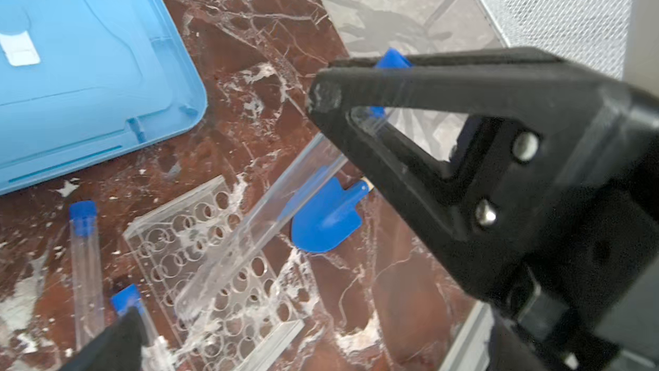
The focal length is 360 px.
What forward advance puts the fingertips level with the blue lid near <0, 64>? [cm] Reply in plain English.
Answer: To be level with the blue lid near <0, 64>, the gripper must still advance 19.0 centimeters.
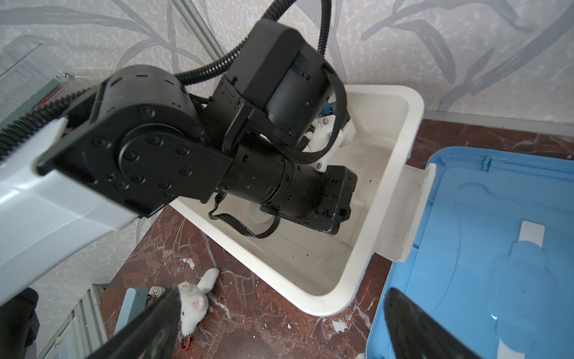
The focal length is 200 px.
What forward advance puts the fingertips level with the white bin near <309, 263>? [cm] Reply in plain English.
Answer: To be level with the white bin near <309, 263>, the gripper must still advance 18.8 centimeters.
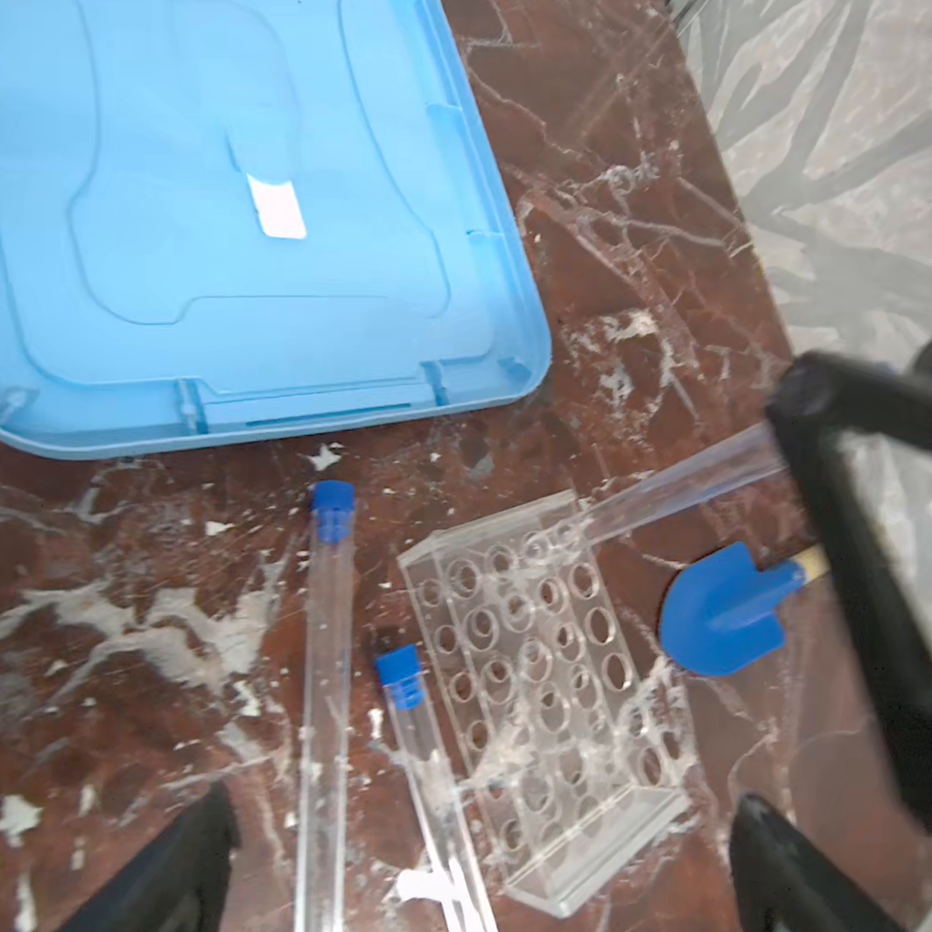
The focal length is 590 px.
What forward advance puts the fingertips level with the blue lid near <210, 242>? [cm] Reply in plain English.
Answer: To be level with the blue lid near <210, 242>, the gripper must still advance 19.6 centimeters.
